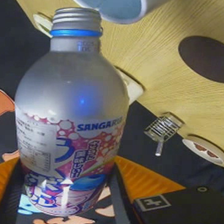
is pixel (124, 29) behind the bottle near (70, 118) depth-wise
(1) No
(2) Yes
(2)
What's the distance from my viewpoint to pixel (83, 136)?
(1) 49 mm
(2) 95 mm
(2)
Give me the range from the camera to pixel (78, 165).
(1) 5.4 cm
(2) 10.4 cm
(2)
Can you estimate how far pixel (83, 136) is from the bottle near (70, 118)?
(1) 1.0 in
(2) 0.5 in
(2)
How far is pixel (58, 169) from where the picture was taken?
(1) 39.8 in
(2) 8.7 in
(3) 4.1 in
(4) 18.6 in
(3)
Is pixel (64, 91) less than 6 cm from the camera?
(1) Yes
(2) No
(2)
